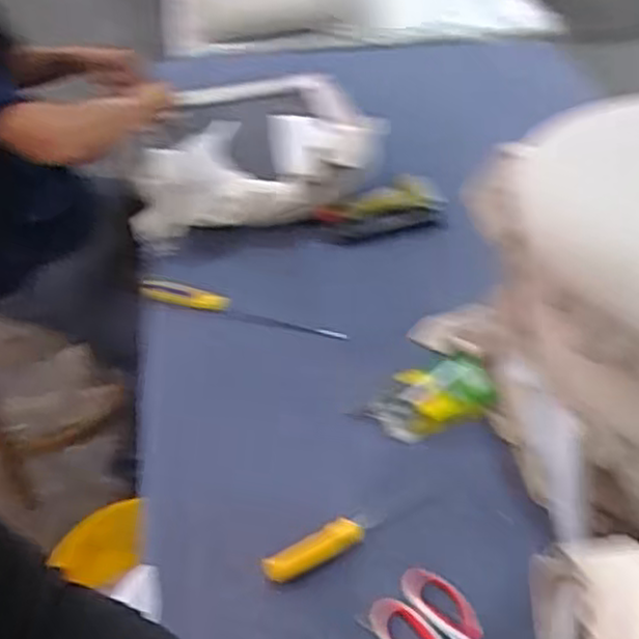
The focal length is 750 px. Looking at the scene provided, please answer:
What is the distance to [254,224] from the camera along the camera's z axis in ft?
4.295

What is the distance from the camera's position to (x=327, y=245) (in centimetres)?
131.1

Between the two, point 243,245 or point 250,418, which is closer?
point 250,418

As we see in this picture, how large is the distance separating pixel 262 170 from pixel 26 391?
1.100m

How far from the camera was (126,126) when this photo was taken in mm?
1358

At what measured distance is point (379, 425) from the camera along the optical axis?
39.73 inches

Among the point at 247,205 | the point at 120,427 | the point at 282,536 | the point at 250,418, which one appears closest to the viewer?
the point at 282,536

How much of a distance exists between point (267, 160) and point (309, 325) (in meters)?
0.336

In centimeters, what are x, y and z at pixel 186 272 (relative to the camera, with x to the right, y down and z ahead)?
(-22.1, -7.8, 124.8)

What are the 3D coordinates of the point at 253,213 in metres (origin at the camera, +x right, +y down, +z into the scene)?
(-0.113, -0.182, 1.290)

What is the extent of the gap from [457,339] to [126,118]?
2.336 feet

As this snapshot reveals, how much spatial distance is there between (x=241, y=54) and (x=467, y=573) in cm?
154.2

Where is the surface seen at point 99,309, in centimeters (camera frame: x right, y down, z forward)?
(-41.8, -1.9, 142.9)

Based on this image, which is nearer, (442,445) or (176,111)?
(442,445)

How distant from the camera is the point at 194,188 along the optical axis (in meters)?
1.303

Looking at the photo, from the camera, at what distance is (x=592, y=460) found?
0.841m

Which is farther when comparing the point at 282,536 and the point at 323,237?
the point at 323,237

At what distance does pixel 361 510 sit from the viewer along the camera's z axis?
0.907 m

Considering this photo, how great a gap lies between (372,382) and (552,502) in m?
0.289

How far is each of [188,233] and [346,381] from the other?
41.6 cm

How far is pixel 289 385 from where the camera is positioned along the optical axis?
107.6cm

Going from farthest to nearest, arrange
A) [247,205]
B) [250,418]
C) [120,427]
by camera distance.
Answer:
[120,427]
[247,205]
[250,418]

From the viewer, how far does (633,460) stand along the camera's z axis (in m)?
0.796
